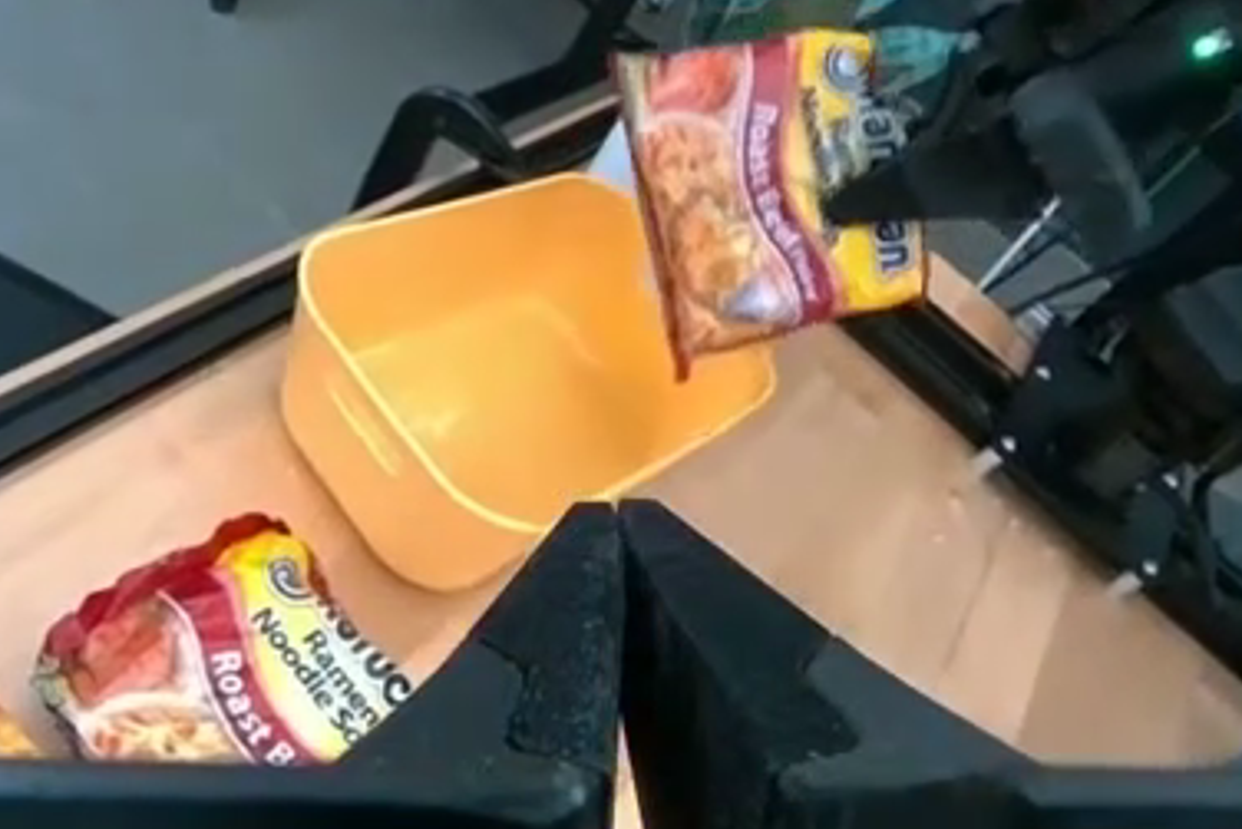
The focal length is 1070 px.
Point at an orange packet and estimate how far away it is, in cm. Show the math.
Location: (758, 123)
Edge pixels: (747, 44), (803, 326)
Size in the image = sqrt((803 - 747)^2 + (326 - 44)^2) = 288 px
Real size ≈ 11.6 cm
Depth = focal length * real size / size in the image = 1070 * 11.6 / 288 = 43.1 cm
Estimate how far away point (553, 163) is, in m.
0.633
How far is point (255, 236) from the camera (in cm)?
186.5
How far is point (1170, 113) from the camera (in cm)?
36.3
